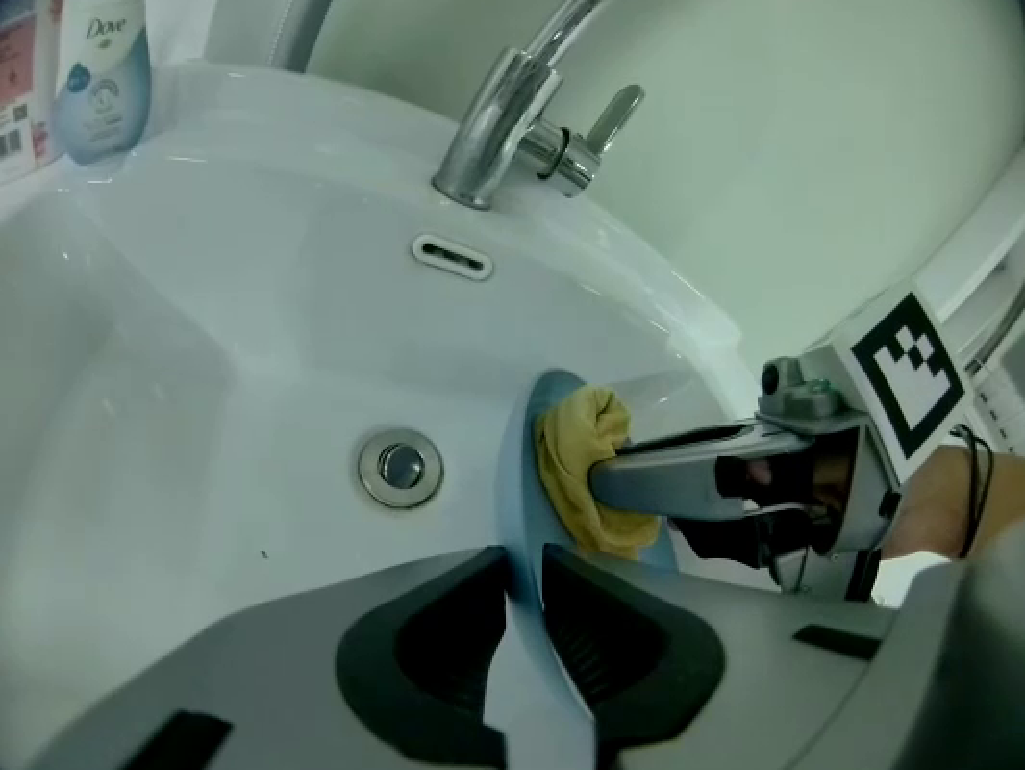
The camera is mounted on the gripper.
foreground pick, the round metal drain at (397, 464) vs the chrome tap at (474, 153)	The chrome tap
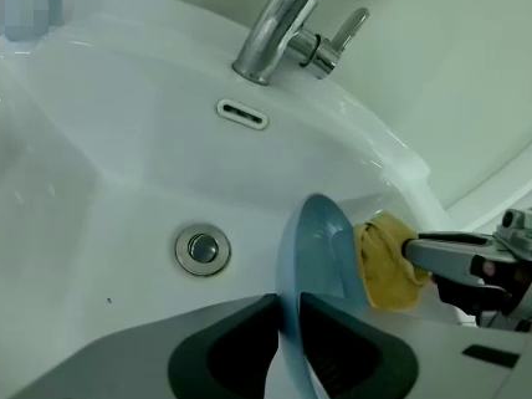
foreground pick, the round metal drain at (201, 246) vs the chrome tap at (279, 31)	The chrome tap
